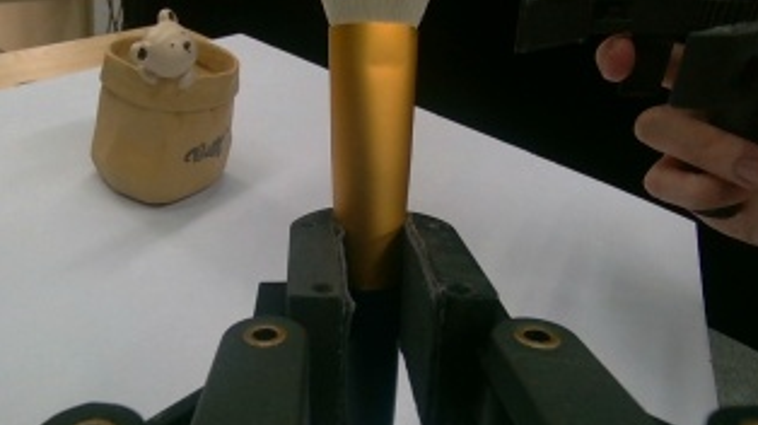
Query: If the camera had to face away from the cup, which way would it rotate, left or right?
Result: right
Query: As a diptych made by cutting this image in two, which panel omits the cup, right or left?
Result: right
